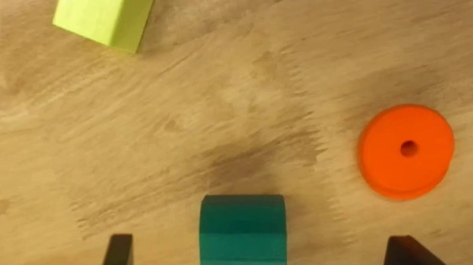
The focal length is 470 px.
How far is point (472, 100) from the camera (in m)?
0.21
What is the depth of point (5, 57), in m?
0.24
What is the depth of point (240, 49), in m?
0.22
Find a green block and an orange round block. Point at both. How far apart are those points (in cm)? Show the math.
Green block: at (242, 219), depth ≈ 20.7 cm
Orange round block: at (407, 138), depth ≈ 19.7 cm
Difference in the image plane ≈ 7.6 cm
Depth difference = 20.7 - 19.7 = 1.0 cm
Straight-line distance = sqrt(difference in the image plane^2 + depth difference^2) = sqrt(7.6^2 + 1.0^2) = 7.7 cm
